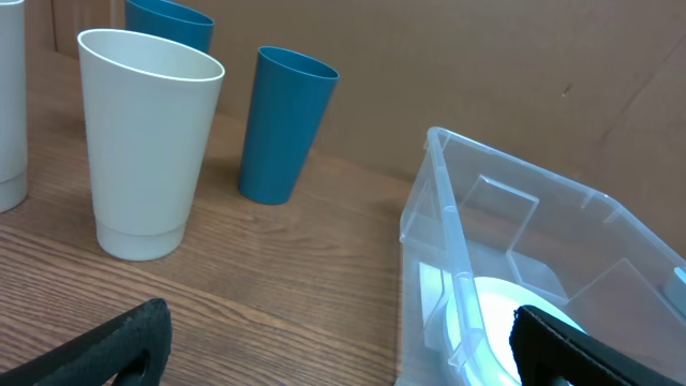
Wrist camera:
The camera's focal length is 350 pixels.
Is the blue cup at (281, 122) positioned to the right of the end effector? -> No.
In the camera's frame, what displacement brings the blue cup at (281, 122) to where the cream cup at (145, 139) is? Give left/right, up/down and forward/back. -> Left 64 mm, down 39 mm and back 136 mm.
